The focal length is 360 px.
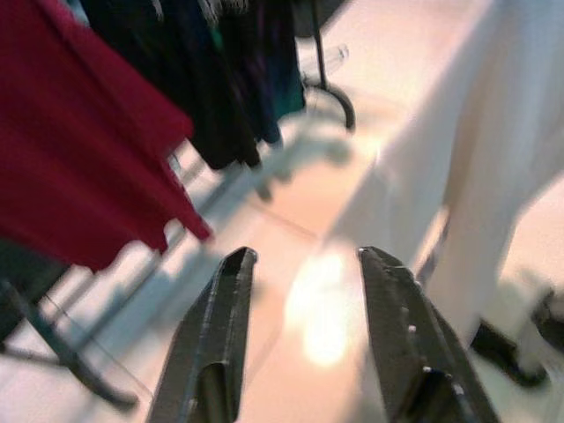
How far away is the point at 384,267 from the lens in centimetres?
9.4

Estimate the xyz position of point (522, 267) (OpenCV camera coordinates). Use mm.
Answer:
(539, 132, 788)

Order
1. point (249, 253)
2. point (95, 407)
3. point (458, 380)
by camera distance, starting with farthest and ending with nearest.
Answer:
point (95, 407)
point (249, 253)
point (458, 380)

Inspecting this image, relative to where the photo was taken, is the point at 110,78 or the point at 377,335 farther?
the point at 110,78

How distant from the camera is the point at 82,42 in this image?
38.5cm

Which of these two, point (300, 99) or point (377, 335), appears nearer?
point (377, 335)

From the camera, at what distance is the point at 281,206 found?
3.107 ft

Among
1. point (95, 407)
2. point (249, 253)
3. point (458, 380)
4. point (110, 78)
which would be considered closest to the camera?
point (458, 380)

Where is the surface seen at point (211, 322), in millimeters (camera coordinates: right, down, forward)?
(-15, 24, 75)

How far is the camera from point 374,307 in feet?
0.296

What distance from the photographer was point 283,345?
794 millimetres

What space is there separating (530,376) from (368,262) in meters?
0.807

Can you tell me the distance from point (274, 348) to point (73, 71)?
64.3 cm

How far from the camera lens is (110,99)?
44.3 centimetres

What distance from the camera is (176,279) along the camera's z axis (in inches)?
35.18

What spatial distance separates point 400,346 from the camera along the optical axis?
74mm

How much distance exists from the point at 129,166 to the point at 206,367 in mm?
514

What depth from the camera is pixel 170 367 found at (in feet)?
0.223

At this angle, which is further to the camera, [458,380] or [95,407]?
[95,407]

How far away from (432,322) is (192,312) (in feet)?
0.171

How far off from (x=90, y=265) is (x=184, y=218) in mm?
186

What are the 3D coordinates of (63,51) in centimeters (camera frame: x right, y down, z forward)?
(-25.0, -18.0, 40.8)

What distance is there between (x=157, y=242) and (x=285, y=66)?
0.461m
